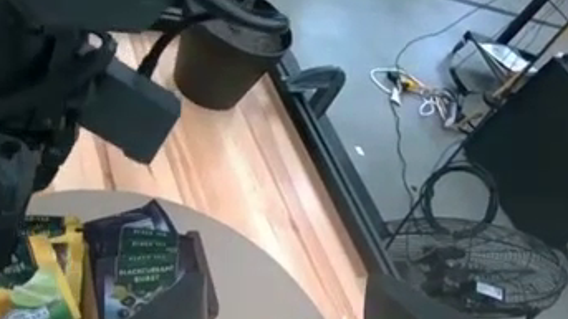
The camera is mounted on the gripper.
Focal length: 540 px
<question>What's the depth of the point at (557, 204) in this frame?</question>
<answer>90.3in.</answer>
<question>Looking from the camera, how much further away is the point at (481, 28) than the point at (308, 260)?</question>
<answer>127.9in.</answer>
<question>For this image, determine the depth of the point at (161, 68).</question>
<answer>24.0in.</answer>
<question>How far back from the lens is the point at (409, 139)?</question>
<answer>99.2in.</answer>
